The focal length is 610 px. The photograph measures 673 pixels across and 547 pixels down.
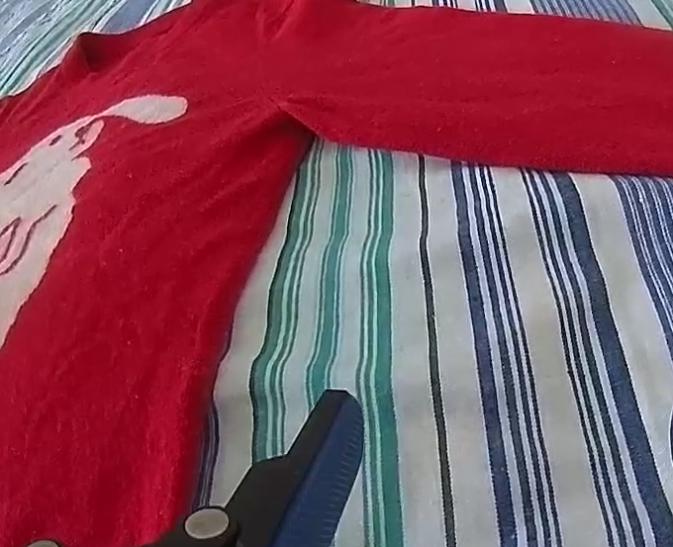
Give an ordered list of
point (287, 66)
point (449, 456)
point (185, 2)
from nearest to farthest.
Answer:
point (449, 456) < point (287, 66) < point (185, 2)

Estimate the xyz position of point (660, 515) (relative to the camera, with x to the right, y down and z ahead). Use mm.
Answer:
(80, 66, 134)

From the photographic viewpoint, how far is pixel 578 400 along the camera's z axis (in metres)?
0.165

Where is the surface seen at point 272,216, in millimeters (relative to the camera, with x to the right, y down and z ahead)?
(-29, -25, 268)

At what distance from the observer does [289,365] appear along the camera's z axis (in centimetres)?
20.9

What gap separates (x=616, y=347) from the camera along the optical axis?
0.171 metres

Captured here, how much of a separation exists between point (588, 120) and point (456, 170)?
6.1 centimetres

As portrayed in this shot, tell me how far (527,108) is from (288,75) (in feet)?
0.469

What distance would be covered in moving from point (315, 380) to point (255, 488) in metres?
0.110

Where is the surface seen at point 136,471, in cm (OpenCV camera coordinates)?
(-7.3, 6.7, 19.7)

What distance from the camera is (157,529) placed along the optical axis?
0.584 ft

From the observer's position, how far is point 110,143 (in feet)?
1.171

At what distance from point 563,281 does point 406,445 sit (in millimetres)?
77

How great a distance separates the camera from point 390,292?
217 millimetres

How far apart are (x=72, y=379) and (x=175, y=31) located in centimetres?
31.0

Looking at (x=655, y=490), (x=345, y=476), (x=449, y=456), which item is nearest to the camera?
(x=345, y=476)

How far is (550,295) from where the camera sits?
0.630 feet

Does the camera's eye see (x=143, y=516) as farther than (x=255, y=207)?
No

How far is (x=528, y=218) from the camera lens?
21.6cm

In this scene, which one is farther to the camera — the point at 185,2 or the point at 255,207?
the point at 185,2

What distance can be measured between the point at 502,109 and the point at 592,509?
0.179 m

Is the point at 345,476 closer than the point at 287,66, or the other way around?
the point at 345,476

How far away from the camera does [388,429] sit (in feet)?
0.593
